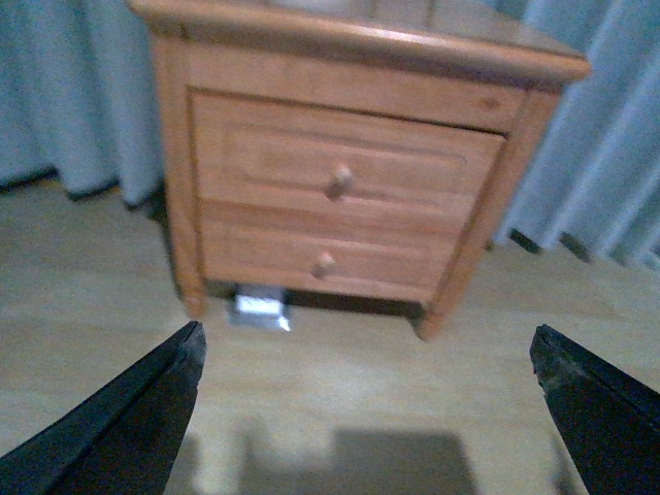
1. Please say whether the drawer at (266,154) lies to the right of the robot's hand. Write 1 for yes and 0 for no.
0
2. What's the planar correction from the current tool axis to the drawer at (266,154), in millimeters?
Left: 85mm, down: 76mm.
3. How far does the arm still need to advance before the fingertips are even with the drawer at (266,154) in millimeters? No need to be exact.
416mm.
